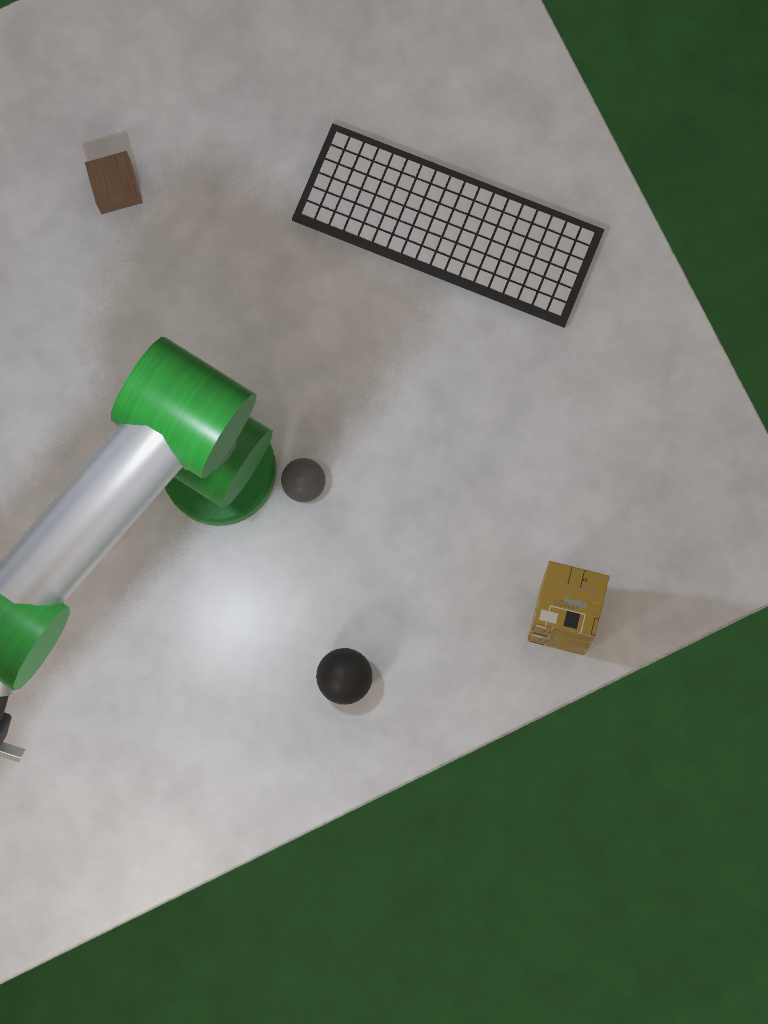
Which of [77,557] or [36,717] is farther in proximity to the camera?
[36,717]

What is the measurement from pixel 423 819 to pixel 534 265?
1.103 meters

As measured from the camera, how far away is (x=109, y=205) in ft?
10.172

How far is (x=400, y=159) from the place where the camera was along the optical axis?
10.212 feet

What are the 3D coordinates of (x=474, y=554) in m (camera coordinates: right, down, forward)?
(0.108, 0.051, 3.056)

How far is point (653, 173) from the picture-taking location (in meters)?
4.015

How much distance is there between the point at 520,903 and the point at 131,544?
108.8 cm

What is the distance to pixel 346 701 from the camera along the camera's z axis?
298.8cm

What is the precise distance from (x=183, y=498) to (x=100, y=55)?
1.880 feet

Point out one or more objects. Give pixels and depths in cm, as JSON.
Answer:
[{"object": "keyboard", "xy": [448, 225], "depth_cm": 309.9}]

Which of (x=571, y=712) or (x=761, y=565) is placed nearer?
(x=761, y=565)

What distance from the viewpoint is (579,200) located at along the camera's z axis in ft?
10.229

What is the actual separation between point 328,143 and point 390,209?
0.372 feet

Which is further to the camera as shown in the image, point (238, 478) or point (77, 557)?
point (238, 478)

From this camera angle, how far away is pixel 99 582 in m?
3.061

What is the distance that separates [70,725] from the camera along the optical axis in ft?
9.962

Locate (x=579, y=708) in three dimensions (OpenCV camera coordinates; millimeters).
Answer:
(299, 300, 3894)

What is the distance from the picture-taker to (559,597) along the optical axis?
2833 mm
